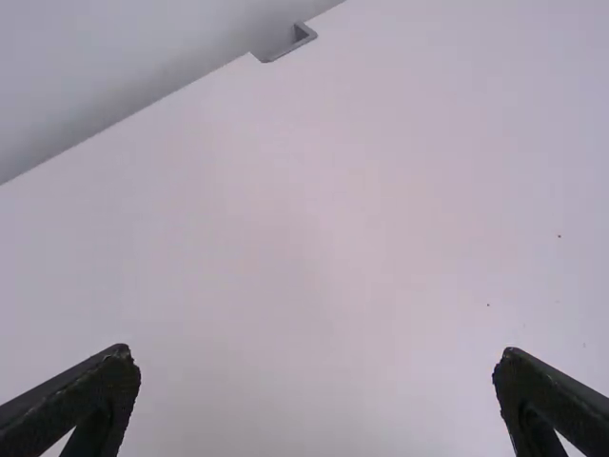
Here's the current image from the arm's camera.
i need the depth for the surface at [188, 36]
Maybe 35.4 centimetres.
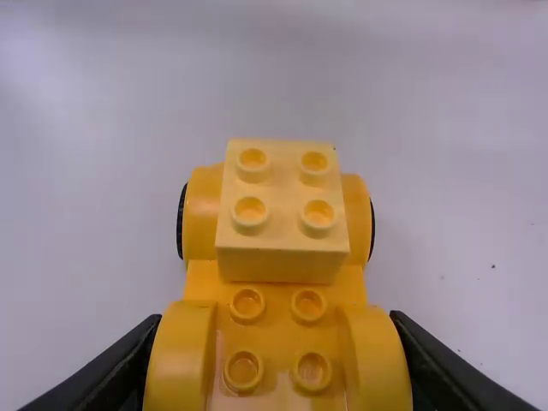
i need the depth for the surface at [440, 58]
Maybe 22.9 centimetres.
